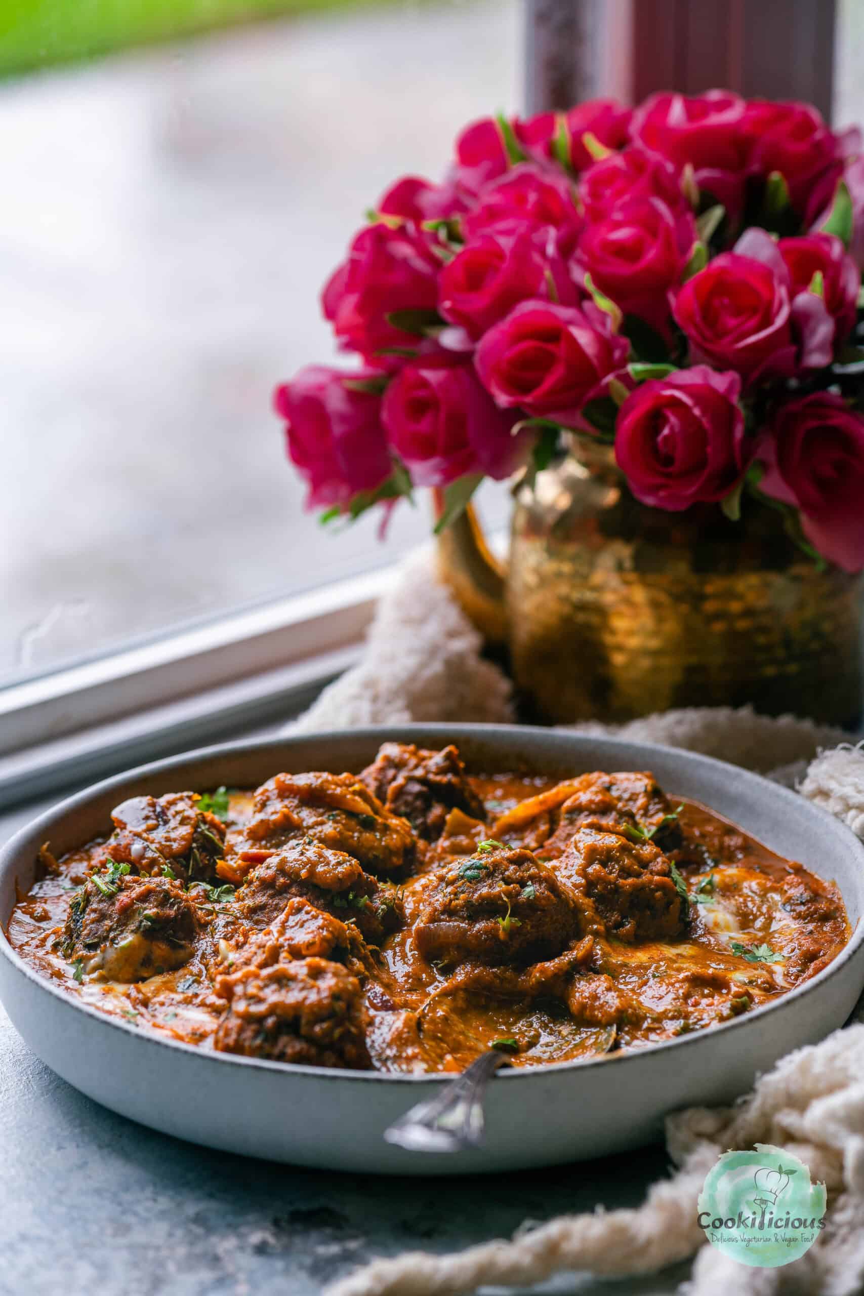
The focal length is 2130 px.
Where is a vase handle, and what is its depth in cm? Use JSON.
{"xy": [473, 573], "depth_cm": 88.7}
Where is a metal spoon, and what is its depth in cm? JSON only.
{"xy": [450, 1112], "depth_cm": 53.8}
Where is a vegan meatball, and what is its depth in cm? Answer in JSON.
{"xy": [330, 819], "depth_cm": 66.3}
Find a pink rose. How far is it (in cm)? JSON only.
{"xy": [549, 359], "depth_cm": 73.8}
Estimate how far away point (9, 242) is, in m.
0.90
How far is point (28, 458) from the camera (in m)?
0.93
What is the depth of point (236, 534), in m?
1.03
